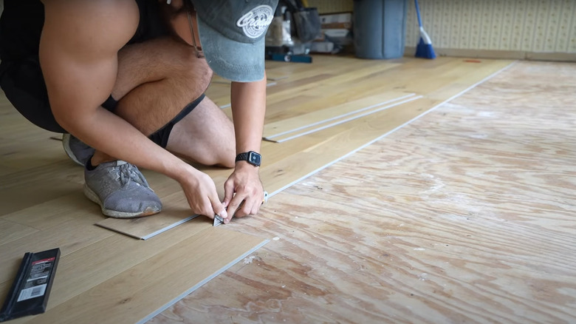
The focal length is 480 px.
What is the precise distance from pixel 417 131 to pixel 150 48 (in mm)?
1213

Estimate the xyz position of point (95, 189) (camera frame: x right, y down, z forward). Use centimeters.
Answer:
(-53, 7, 132)

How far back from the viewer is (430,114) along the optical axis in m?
2.37

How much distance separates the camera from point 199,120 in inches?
63.2

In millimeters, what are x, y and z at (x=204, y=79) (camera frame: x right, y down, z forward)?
(-236, -234, 1371)

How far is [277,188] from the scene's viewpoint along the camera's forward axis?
143cm

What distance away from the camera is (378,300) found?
89 cm

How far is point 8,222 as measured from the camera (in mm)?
1240

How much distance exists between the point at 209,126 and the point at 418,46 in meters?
3.75

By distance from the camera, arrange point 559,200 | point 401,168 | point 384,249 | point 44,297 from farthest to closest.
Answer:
point 401,168 → point 559,200 → point 384,249 → point 44,297

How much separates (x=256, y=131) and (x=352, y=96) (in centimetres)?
162

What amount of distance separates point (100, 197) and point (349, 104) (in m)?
1.61

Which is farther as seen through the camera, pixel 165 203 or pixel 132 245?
pixel 165 203

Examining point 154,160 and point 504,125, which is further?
point 504,125

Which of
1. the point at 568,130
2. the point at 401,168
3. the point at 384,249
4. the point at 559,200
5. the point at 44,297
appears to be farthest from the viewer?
the point at 568,130

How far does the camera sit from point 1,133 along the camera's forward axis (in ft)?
6.86

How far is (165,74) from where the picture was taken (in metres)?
1.33

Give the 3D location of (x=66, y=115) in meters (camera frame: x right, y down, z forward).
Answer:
(-0.48, -0.10, 1.05)

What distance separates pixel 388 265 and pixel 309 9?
12.8 feet

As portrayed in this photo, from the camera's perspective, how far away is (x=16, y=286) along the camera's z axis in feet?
3.01

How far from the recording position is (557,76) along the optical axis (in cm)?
347

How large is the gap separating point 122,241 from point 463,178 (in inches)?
39.7

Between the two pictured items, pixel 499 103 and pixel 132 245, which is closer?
pixel 132 245
